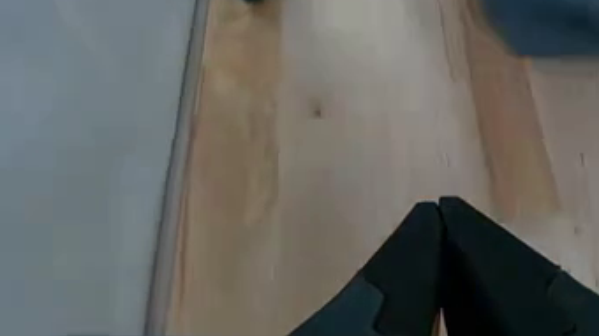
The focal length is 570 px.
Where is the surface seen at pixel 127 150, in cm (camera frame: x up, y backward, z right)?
(0.8, -26.2, -7.2)

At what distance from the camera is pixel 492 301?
69 millimetres

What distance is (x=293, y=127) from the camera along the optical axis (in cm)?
29.9

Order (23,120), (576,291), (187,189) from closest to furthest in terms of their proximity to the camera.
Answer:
1. (576,291)
2. (23,120)
3. (187,189)

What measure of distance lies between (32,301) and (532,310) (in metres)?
0.174

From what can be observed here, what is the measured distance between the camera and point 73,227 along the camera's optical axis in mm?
220

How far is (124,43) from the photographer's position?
0.863 ft

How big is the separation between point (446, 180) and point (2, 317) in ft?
0.581

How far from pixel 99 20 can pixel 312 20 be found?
0.124 meters

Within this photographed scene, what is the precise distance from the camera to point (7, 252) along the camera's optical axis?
0.186 metres

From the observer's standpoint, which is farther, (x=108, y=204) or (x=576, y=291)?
(x=108, y=204)

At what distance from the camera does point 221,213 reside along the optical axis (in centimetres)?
28.7

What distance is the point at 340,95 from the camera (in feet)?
0.984

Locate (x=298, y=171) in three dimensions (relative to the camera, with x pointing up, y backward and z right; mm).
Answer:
(-1, -286, 1)

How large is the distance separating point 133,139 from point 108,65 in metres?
0.036

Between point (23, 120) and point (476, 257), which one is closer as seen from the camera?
point (476, 257)

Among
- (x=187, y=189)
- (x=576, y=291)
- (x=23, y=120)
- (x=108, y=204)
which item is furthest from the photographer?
(x=187, y=189)

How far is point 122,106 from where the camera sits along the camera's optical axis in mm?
259

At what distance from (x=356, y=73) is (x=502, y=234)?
0.229 metres

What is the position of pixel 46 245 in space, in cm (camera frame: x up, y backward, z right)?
(-2.5, -20.5, -8.1)

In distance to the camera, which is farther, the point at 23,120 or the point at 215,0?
the point at 215,0

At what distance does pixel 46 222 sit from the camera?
8.10 inches

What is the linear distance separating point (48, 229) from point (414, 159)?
155mm
